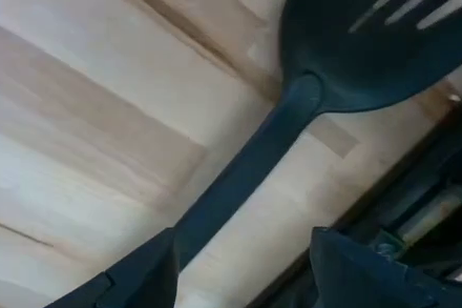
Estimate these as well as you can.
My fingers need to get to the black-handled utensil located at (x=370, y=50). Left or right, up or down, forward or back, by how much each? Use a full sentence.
The three-part move needed to put the fingertips on the black-handled utensil located at (x=370, y=50) is 4.8 cm right, 5.9 cm up and 4.8 cm forward.
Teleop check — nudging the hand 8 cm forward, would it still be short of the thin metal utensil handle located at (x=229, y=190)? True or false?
False
